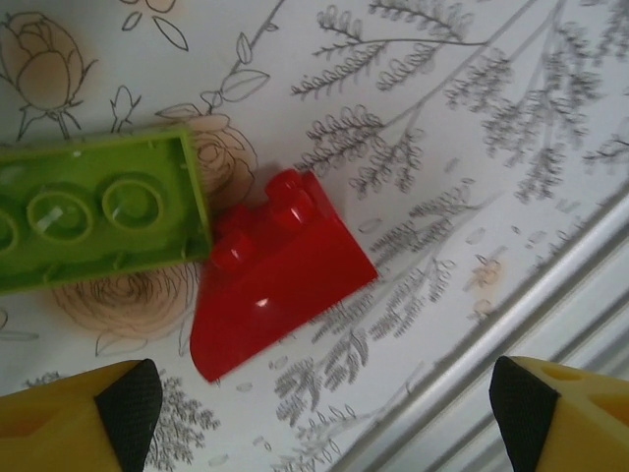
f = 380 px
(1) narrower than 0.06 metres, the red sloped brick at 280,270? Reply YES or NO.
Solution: YES
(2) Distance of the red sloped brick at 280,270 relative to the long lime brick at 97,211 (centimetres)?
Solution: roughly 4.6 centimetres
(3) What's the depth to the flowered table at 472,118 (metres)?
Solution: roughly 0.106 metres
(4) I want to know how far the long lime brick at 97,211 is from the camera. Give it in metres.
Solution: roughly 0.089 metres
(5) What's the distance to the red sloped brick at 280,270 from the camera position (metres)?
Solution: roughly 0.081 metres
